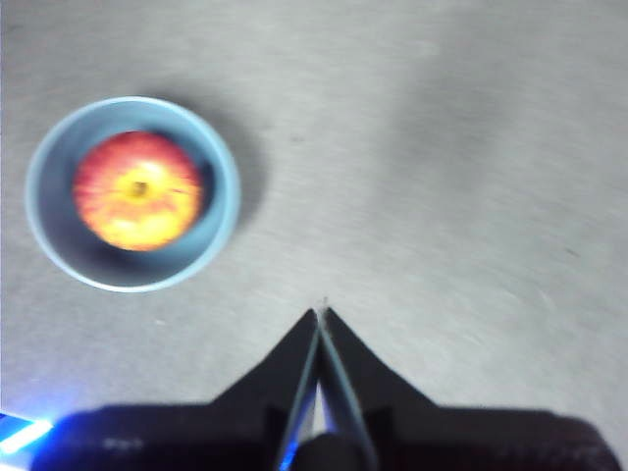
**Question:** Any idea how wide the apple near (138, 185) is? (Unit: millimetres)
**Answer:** 72

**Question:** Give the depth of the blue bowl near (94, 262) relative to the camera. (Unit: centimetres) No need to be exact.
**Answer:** 29

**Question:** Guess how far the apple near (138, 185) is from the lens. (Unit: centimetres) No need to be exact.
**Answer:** 27

